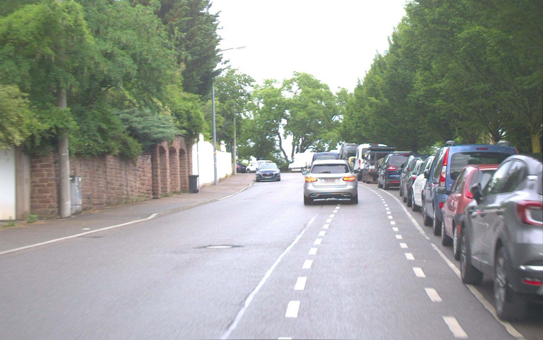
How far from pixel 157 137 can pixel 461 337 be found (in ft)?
104

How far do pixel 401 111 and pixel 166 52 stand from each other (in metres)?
29.1

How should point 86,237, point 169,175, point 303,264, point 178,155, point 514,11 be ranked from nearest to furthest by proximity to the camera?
point 303,264
point 514,11
point 86,237
point 169,175
point 178,155

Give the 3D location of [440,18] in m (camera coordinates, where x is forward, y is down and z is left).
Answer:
(22.92, -3.48, -4.04)

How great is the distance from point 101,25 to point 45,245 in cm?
1370

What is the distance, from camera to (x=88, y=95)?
3128cm

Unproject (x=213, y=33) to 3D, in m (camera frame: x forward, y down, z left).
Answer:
(58.27, -7.92, 3.40)

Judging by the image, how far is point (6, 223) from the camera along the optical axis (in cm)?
2415

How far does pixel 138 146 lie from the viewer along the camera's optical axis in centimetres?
3471

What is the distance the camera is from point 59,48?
86.8ft

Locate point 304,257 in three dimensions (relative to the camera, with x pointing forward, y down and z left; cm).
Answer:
(1470, 137, -53)

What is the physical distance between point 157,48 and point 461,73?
33.4 feet

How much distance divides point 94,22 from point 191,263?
683 inches

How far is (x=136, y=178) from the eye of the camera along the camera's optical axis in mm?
35665

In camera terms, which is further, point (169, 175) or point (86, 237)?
point (169, 175)

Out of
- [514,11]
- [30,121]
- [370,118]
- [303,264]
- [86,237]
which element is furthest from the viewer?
[370,118]

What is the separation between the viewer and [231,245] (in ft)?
55.7

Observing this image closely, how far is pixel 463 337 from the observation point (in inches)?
328

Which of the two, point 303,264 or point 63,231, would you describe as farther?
point 63,231

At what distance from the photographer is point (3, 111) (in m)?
24.6

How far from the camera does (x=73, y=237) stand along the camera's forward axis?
780 inches

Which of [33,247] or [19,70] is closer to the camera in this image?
[33,247]

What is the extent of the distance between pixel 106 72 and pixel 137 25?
2362 millimetres
